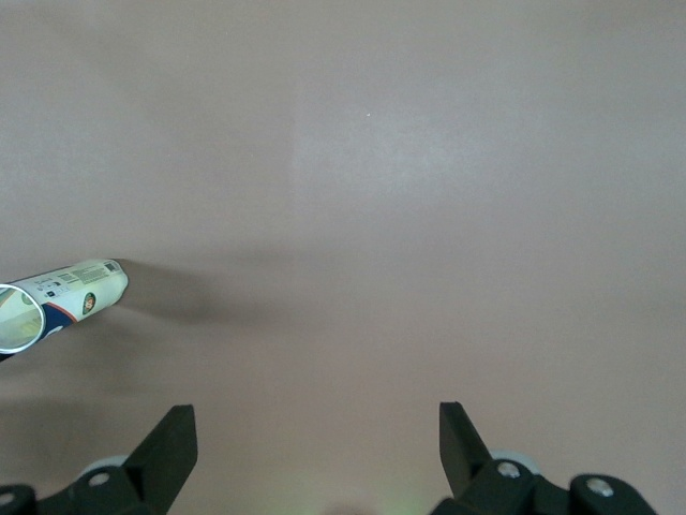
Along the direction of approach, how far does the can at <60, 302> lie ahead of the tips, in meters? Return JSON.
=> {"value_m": 0.295}
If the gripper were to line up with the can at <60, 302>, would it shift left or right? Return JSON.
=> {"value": "left"}
